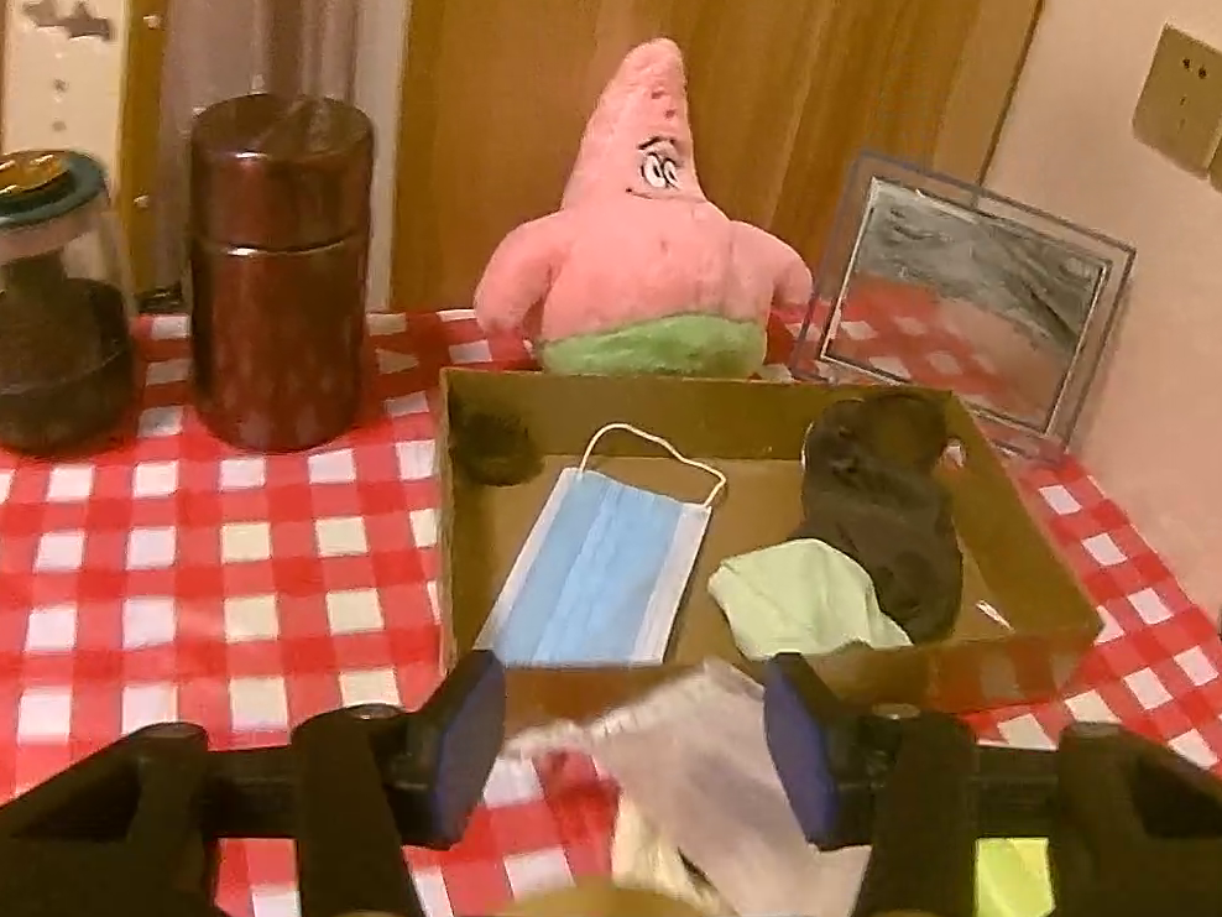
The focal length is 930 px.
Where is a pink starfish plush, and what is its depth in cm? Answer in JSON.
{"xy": [646, 220], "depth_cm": 56.8}
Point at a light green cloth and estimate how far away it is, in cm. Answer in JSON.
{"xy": [800, 599], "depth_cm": 45.5}
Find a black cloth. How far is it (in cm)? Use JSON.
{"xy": [893, 517], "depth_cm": 52.1}
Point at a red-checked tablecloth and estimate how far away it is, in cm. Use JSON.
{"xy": [83, 555], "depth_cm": 44.4}
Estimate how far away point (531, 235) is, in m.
0.571
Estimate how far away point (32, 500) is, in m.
0.463
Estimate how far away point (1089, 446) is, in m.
0.682
